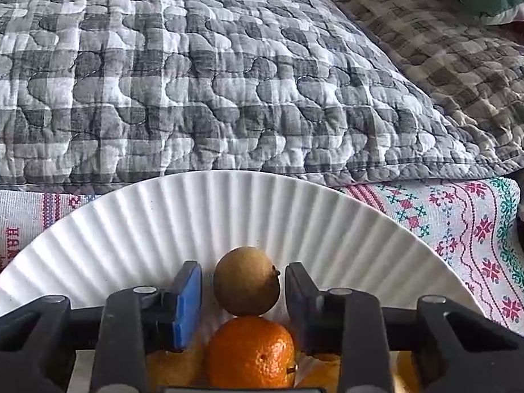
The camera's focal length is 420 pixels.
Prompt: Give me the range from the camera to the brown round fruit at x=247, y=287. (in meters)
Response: 0.144 m.

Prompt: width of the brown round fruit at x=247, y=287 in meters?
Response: 0.023 m.

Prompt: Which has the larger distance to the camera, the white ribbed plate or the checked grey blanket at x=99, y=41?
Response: The checked grey blanket.

